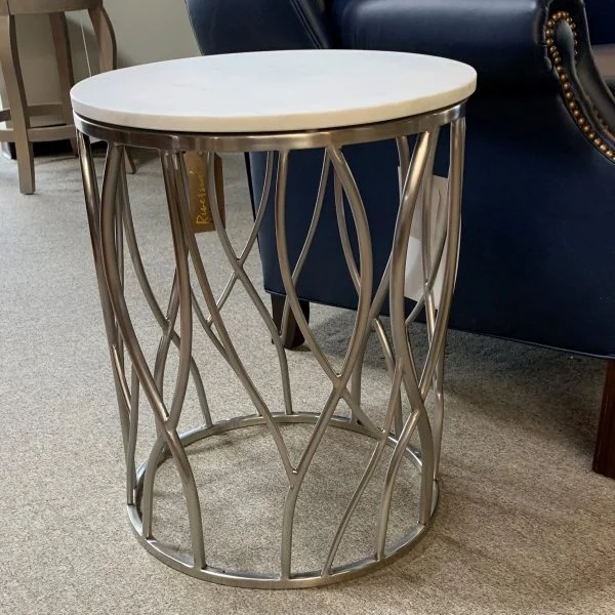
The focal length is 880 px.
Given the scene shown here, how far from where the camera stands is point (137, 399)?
1.17m

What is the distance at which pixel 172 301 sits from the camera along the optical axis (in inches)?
44.8

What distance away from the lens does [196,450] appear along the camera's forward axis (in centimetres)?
138

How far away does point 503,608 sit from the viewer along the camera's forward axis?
104cm

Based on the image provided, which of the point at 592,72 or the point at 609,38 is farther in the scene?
the point at 609,38

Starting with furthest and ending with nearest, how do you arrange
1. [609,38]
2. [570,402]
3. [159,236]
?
[159,236], [609,38], [570,402]

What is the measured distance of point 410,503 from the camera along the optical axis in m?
1.24

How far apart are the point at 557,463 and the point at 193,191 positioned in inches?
26.3

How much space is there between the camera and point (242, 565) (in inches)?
44.3

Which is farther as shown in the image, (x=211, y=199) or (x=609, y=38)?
(x=609, y=38)

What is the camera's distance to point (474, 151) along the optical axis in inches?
49.1

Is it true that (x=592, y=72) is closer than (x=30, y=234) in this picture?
Yes

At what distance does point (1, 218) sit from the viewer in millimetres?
2555

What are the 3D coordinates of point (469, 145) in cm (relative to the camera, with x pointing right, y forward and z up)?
(23, 124, 23)

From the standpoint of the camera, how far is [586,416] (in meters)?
1.42

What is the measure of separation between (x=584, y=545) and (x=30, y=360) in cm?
107

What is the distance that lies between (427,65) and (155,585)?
2.34 ft

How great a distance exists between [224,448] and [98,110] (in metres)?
0.66

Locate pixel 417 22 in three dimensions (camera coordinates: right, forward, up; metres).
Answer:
(0.14, 1.13, 0.37)

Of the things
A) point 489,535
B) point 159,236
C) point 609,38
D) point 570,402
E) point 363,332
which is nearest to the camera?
point 363,332

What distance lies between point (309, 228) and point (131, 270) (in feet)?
2.66

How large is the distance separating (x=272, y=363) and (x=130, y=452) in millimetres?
490

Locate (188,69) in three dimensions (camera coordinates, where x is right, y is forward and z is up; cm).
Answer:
(-15, 108, 29)
